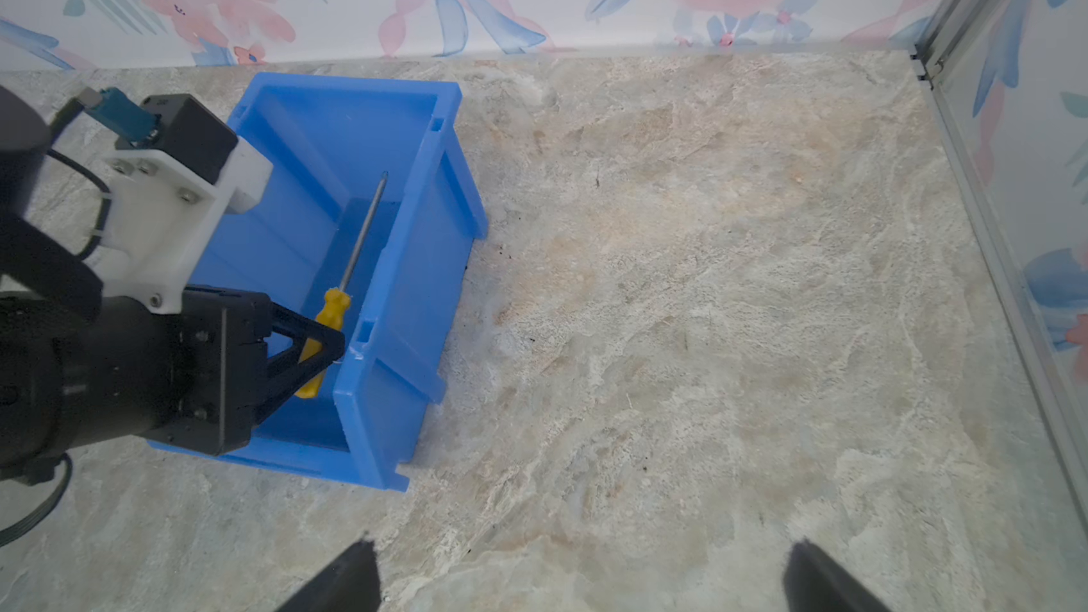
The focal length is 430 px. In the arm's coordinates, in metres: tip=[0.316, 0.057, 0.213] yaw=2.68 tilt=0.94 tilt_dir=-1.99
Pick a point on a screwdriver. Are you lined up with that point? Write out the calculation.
Screwdriver: at (331, 315)
Spot straight below the gripper: (612, 560)
Gap right in the image ≈ -0.187 m
Gap up in the image ≈ 0.135 m
Image right, in the arm's axes = (cos(yaw), sin(yaw)) = (cos(2.68), sin(2.68)) = (-0.895, 0.445)
Image up, in the arm's axes = (-sin(yaw), cos(yaw)) = (-0.445, -0.895)
Move = gap right · image right + gap up · image up = -0.187 · (-0.895, 0.445) + 0.135 · (-0.445, -0.895) = (0.107, -0.204) m
Target = tip + move = (0.316, 0.057) + (0.107, -0.204) = (0.423, -0.147) m
Length of the move = √(0.107² + (-0.204)²) = 0.230 m
Lined up (within 0.02 m)? 0.230 ≥ 0.02, so no
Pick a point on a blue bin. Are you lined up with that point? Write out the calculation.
Blue bin: at (335, 131)
Spot straight below the gripper: (612, 560)
Gap right in the image ≈ -0.208 m
Gap up in the image ≈ 0.273 m
Image right, in the arm's axes = (cos(yaw), sin(yaw)) = (cos(2.68), sin(2.68)) = (-0.895, 0.445)
Image up, in the arm's axes = (-sin(yaw), cos(yaw)) = (-0.445, -0.895)
Move = gap right · image right + gap up · image up = -0.208 · (-0.895, 0.445) + 0.273 · (-0.445, -0.895) = (0.065, -0.337) m
Target = tip + move = (0.316, 0.057) + (0.065, -0.337) = (0.381, -0.280) m
Length of the move = √(0.065² + (-0.337)²) = 0.343 m
Lined up (within 0.02 m)? 0.343 ≥ 0.02, so no
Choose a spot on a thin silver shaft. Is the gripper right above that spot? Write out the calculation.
Thin silver shaft: at (369, 217)
Spot straight below the gripper: (612, 560)
Gap right in the image ≈ -0.185 m
Gap up in the image ≈ 0.220 m
Image right, in the arm's axes = (cos(yaw), sin(yaw)) = (cos(2.68), sin(2.68)) = (-0.895, 0.445)
Image up, in the arm's axes = (-sin(yaw), cos(yaw)) = (-0.445, -0.895)
Move = gap right · image right + gap up · image up = -0.185 · (-0.895, 0.445) + 0.220 · (-0.445, -0.895) = (0.068, -0.279) m
Target = tip + move = (0.316, 0.057) + (0.068, -0.279) = (0.384, -0.222) m
Length of the move = √(0.068² + (-0.279)²) = 0.287 m
Lined up (within 0.02 m)? 0.287 ≥ 0.02, so no
